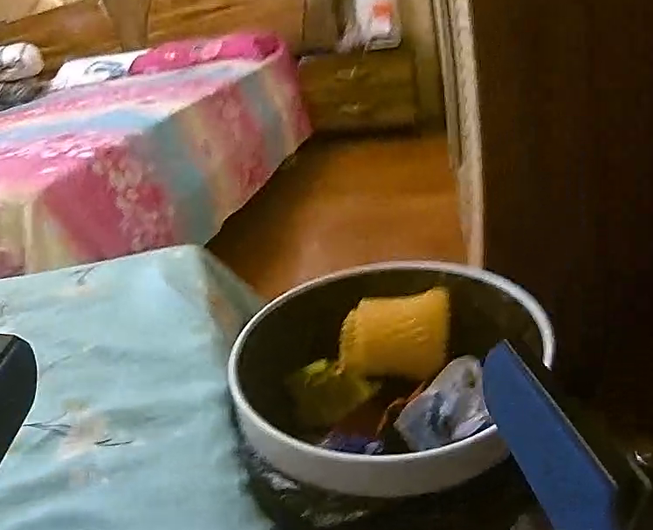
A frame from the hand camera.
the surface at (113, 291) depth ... 45 cm
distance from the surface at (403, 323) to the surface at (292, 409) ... 10 cm
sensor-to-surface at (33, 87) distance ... 196 cm
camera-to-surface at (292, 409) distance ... 37 cm
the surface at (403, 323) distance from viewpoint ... 37 cm
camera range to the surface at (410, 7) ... 232 cm
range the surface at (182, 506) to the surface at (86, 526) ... 5 cm
